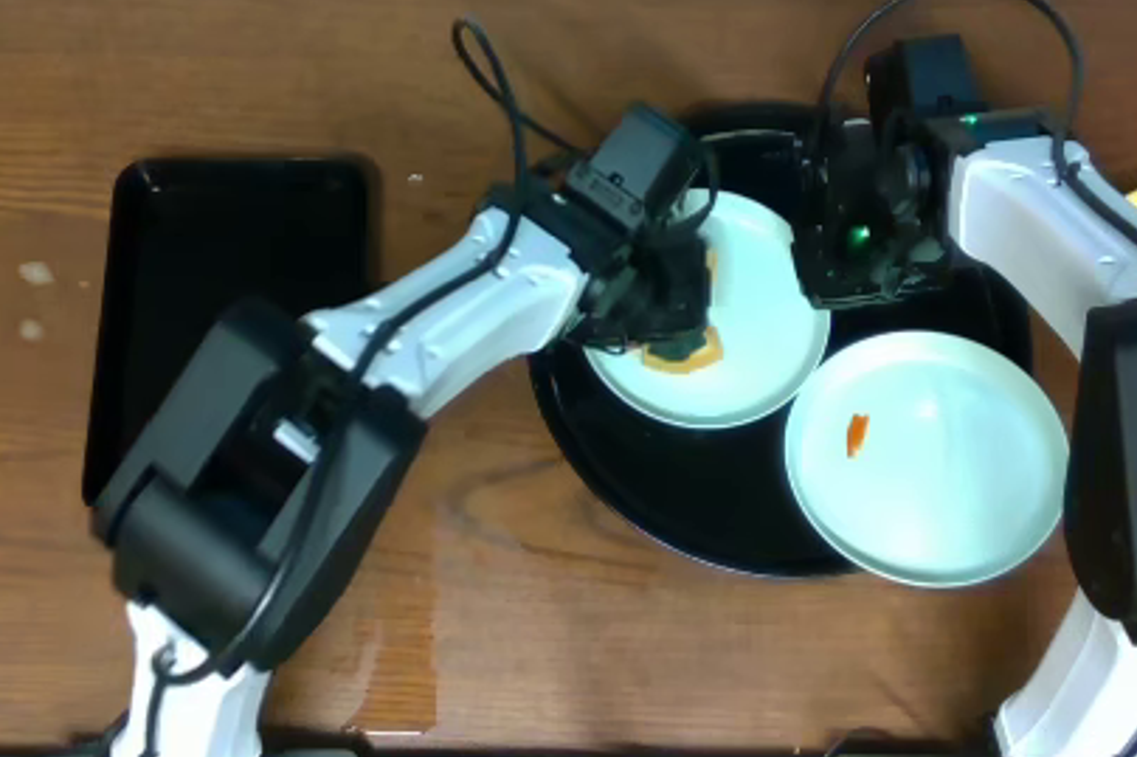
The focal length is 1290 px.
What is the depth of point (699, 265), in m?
0.812
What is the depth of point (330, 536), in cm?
47.9
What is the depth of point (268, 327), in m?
0.503
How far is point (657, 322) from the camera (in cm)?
82.0
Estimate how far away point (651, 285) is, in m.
0.787
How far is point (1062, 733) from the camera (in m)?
0.624
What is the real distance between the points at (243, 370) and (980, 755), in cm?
48.7
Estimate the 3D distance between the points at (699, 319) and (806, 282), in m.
0.091
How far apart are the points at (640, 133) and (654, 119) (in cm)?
1.1
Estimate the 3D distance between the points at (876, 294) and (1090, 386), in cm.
34.1
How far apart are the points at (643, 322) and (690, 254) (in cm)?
5.3
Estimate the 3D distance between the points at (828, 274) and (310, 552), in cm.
47.4
